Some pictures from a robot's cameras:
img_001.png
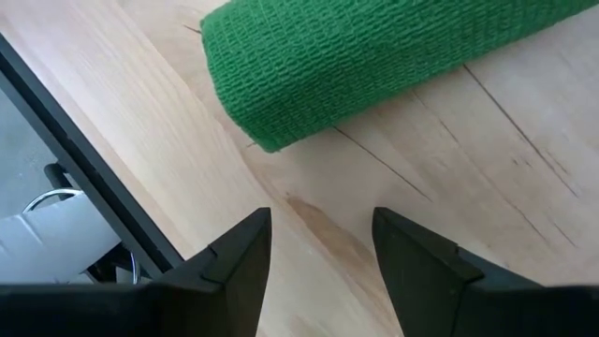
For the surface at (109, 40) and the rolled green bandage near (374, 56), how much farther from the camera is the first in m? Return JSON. {"estimate_m": 0.058}
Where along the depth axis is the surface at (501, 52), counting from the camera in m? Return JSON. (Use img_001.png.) {"estimate_m": 0.095}
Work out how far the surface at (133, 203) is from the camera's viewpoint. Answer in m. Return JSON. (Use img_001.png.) {"estimate_m": 0.135}
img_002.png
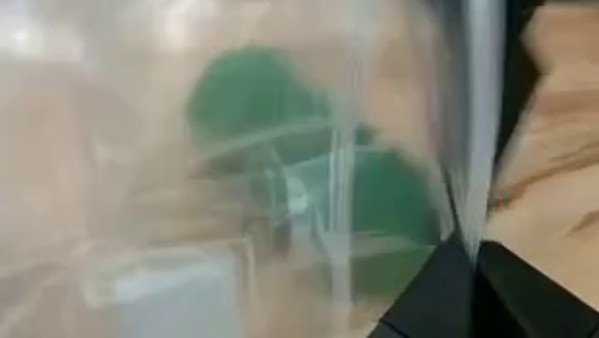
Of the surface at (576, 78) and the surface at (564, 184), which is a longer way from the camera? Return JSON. {"estimate": "surface at (576, 78)"}
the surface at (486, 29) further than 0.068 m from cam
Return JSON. {"estimate": true}
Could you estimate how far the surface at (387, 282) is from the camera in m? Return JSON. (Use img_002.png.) {"estimate_m": 0.235}
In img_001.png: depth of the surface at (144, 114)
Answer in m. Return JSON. {"estimate_m": 0.128}
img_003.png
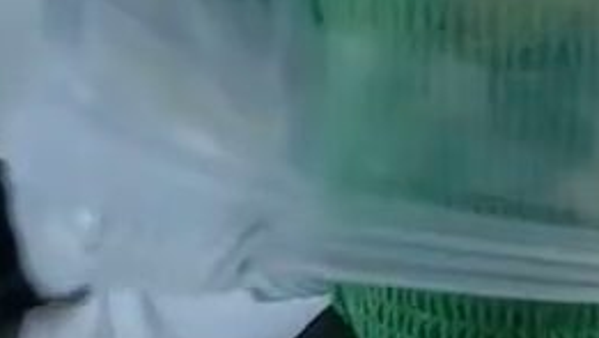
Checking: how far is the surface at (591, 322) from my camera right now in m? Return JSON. {"estimate_m": 0.063}
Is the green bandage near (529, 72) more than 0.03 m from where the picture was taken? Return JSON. {"estimate": true}
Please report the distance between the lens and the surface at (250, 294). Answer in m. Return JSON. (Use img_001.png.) {"estimate_m": 0.074}
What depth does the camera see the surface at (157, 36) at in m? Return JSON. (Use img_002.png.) {"estimate_m": 0.294}
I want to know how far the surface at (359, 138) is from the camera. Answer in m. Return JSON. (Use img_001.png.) {"estimate_m": 0.109}
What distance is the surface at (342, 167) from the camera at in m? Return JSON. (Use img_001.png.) {"estimate_m": 0.111}
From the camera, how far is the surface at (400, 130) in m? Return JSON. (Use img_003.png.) {"estimate_m": 0.068}
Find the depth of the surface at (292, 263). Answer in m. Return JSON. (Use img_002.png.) {"estimate_m": 0.236}
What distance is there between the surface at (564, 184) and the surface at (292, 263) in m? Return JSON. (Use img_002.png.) {"estimate_m": 0.149}
